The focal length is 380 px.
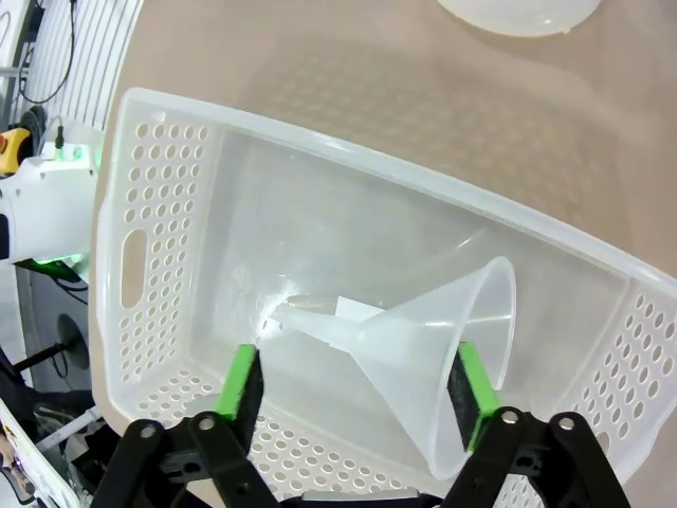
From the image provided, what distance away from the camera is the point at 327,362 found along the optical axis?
0.789ft

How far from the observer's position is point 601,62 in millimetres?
145

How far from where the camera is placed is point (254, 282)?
24.5 cm

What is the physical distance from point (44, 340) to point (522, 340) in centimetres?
288.8

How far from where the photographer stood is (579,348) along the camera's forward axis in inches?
7.21

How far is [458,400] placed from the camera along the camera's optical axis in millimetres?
126

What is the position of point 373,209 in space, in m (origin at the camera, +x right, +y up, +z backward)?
(0.017, 0.027, -0.206)

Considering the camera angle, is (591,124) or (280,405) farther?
(280,405)

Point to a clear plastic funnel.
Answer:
[423, 350]

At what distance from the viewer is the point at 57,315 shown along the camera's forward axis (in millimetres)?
1876

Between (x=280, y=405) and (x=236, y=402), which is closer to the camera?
(x=236, y=402)

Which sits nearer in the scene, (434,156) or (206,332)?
(434,156)

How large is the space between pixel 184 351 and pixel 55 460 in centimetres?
164.3

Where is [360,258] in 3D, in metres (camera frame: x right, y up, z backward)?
(0.010, 0.000, -0.216)

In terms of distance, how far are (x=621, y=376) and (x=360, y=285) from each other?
15.3 centimetres

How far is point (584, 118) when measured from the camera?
0.513 ft

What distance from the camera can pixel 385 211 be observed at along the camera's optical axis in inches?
8.05

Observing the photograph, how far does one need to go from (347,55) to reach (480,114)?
3.11 inches
